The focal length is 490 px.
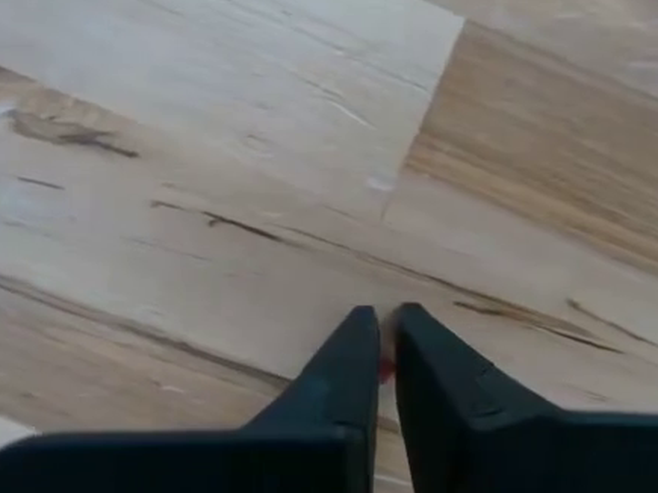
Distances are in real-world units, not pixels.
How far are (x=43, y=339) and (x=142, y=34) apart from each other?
3.16 inches

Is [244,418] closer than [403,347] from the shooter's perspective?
No

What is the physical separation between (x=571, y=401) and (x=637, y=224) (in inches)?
1.69

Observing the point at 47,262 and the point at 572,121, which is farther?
the point at 47,262

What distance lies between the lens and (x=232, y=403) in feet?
0.408

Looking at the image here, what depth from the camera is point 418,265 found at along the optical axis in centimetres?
10.8

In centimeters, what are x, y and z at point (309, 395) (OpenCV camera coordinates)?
(-0.3, 2.0, 6.6)

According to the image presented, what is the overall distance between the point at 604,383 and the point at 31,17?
0.149 meters

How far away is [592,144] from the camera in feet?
0.317

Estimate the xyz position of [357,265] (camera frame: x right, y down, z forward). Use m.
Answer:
(0.006, 0.004, 0.110)

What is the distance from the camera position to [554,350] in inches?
4.32

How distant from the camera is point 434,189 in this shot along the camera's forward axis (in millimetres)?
103

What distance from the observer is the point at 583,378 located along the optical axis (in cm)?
11.1

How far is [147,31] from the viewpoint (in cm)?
10.2

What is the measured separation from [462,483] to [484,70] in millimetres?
74

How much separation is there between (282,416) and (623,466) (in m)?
0.037

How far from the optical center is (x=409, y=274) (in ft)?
0.357

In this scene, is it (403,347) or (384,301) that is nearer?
(403,347)

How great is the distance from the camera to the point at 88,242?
0.383 feet

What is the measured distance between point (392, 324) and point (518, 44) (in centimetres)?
5.9

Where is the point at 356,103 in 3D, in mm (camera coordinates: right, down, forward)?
(6, -29, 100)
